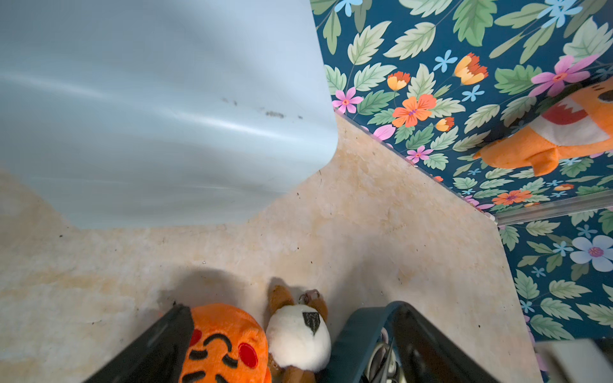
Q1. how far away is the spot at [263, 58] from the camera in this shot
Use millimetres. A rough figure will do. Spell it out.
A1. One hundred one millimetres

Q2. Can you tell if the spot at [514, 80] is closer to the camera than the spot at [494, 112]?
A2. Yes

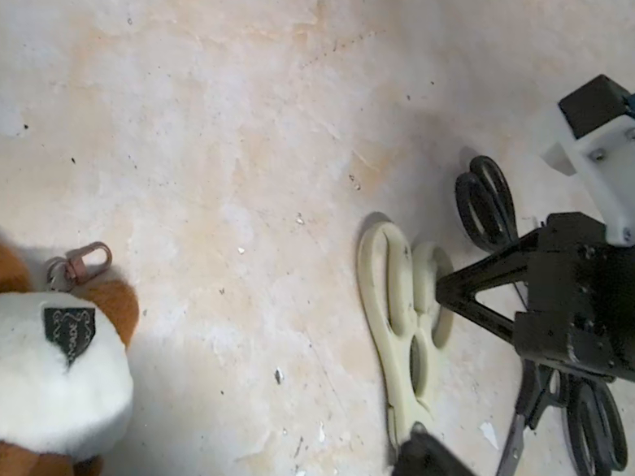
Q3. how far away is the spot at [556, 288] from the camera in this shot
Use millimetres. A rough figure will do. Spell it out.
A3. Two hundred ninety-six millimetres

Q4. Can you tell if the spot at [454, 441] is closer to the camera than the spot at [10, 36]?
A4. No

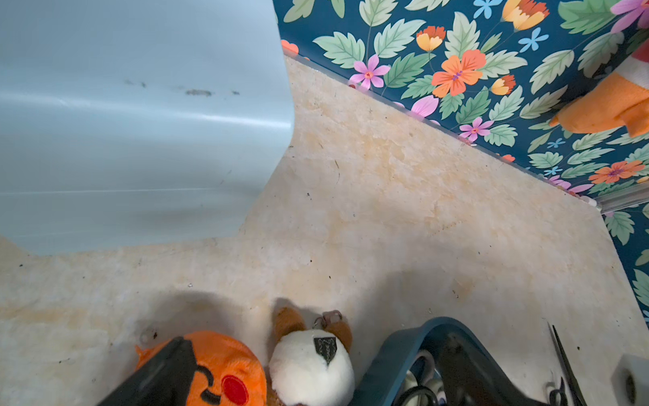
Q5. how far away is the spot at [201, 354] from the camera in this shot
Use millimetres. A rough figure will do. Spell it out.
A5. One hundred seventy millimetres

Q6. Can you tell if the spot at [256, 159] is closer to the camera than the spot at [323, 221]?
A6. Yes

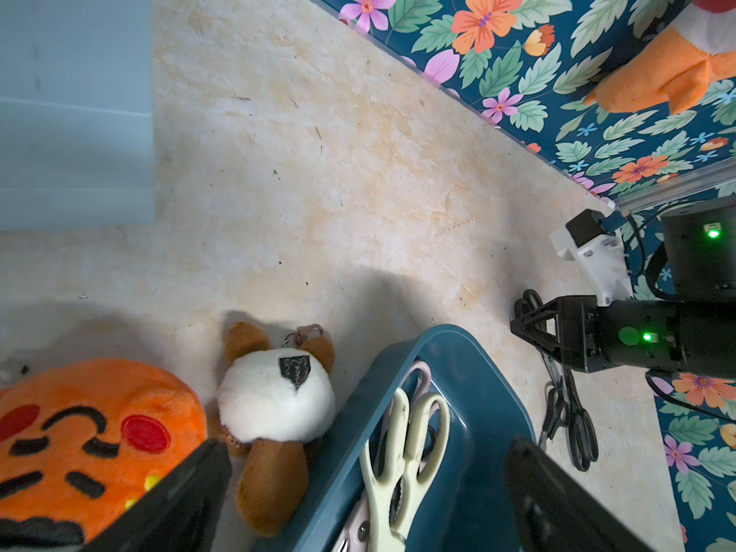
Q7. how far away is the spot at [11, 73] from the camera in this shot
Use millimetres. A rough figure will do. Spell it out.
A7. Eighty-two millimetres

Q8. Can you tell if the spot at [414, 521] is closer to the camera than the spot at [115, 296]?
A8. No

